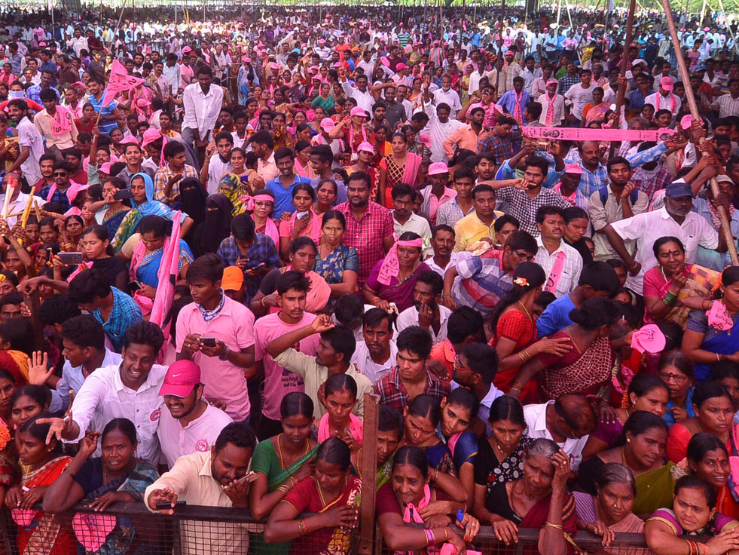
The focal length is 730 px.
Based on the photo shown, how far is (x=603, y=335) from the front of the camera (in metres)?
3.73

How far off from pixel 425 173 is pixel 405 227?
235cm

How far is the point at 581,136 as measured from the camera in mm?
5789

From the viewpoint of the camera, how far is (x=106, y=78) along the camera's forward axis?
12.1 meters

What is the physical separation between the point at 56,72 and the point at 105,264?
37.1 feet

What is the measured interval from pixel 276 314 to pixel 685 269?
2.57 metres

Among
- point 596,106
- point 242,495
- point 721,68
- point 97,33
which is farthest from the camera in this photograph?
point 97,33

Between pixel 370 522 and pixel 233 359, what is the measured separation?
1425 mm

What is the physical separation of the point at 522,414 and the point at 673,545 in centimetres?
78

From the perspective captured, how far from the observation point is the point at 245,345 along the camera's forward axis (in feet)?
12.5

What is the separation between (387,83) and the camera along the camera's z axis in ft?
38.0

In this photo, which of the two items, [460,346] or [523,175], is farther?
[523,175]

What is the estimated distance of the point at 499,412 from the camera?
10.2 ft

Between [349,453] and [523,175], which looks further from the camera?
[523,175]

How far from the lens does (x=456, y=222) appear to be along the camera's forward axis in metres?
5.56

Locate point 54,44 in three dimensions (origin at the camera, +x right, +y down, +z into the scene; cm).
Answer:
(-849, -626, 1921)

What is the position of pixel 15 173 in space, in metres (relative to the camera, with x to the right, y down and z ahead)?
(-3.57, -1.05, 7.21)

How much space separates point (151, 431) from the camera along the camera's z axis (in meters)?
3.41

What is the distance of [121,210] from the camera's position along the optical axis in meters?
5.42

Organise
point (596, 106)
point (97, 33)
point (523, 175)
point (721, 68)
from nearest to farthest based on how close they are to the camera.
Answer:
point (523, 175) → point (596, 106) → point (721, 68) → point (97, 33)

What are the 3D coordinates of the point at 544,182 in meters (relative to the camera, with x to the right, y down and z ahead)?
(1.45, -0.79, 6.07)

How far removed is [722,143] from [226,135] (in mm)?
4787

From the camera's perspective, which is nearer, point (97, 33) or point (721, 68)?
point (721, 68)
